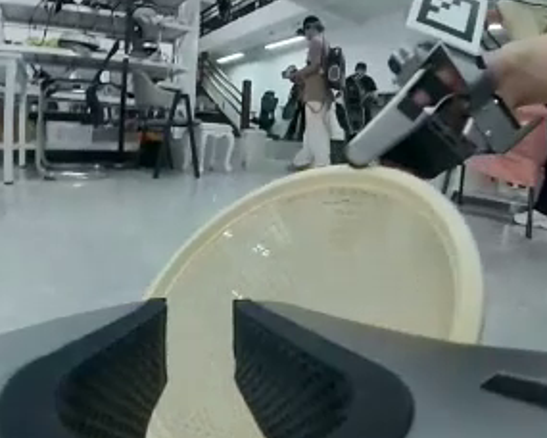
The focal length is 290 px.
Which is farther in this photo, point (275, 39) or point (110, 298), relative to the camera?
point (275, 39)

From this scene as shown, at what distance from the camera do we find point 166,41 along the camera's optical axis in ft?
8.705

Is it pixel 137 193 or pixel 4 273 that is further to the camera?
pixel 137 193

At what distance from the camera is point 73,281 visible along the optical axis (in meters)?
0.572

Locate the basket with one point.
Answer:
[367, 258]

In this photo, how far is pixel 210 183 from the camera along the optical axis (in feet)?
6.556

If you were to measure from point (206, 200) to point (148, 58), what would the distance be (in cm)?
180.7

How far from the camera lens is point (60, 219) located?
906mm

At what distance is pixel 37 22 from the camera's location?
1.755 meters

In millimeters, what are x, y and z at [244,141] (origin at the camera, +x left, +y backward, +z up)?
(299, -3092, 846)

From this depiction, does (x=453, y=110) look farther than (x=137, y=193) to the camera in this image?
No

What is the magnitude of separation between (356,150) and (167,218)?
101.7cm

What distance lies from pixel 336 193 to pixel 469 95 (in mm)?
139

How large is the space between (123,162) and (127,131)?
1.042ft

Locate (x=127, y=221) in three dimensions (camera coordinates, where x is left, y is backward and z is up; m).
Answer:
(0.544, -1.011, -0.026)

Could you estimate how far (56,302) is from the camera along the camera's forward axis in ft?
1.602

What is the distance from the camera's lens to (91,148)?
2.245 metres

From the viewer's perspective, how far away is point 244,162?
3.207m
